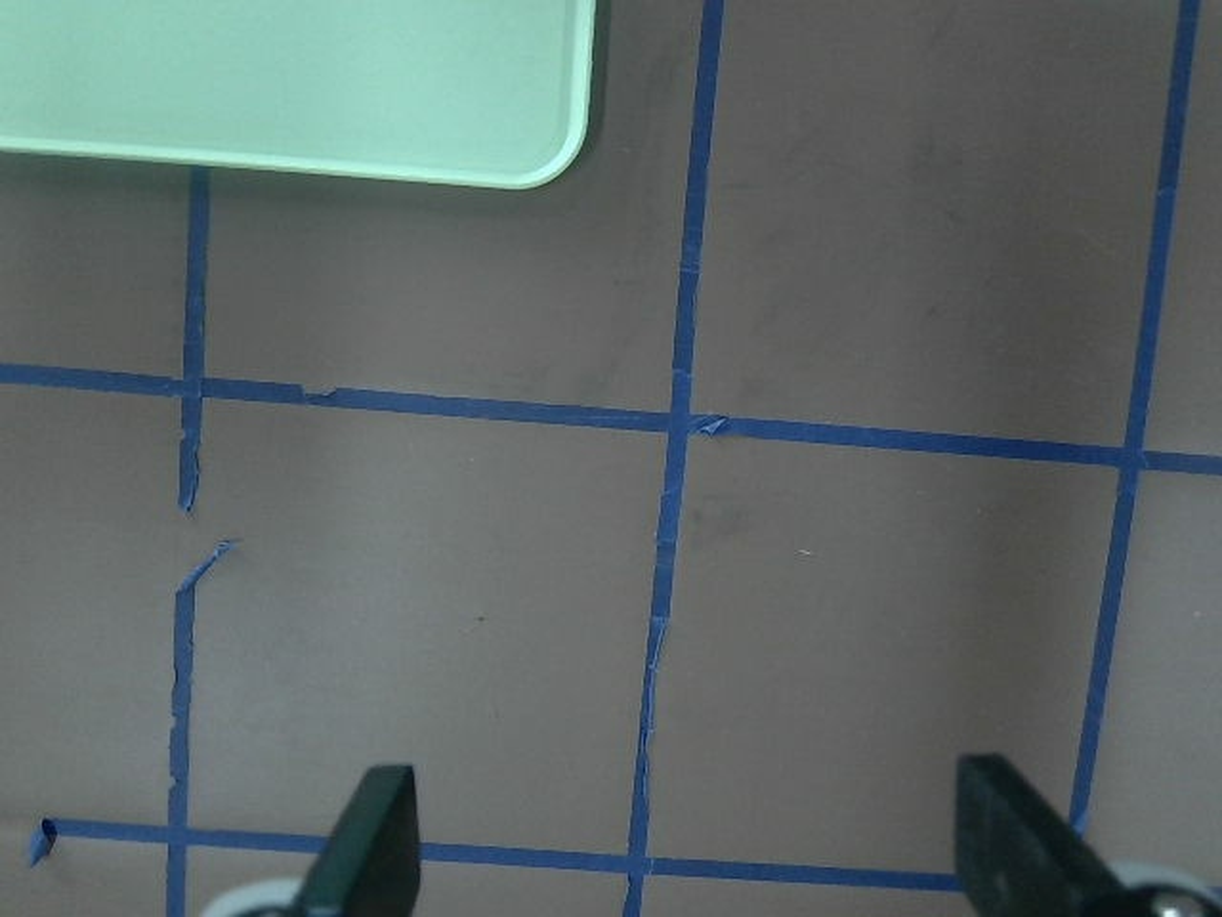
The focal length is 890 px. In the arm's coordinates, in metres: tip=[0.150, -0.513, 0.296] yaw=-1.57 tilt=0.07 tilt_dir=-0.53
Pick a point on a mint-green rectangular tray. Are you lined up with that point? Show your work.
Mint-green rectangular tray: pixel (289, 77)
Where the gripper would land: (623, 549)
Gap right in the picture ≈ -0.155 m
Gap up in the picture ≈ 0.233 m
Picture right, in the arm's axes = (cos(yaw), sin(yaw)) = (cos(-1.57), sin(-1.57)) = (0.001, -1.000)
Picture up, in the arm's axes = (-sin(yaw), cos(yaw)) = (1.000, 0.001)
Move = gap right × picture right + gap up × picture up = -0.155 × (0.001, -1.000) + 0.233 × (1.000, 0.001) = (0.233, 0.155) m
New position = tip + move = (0.150, -0.513) + (0.233, 0.155) = (0.383, -0.358) m
Length of the move = √(0.233² + 0.155²) = 0.280 m
Lined up (within 0.02 m)? 0.280 ≥ 0.02, so no
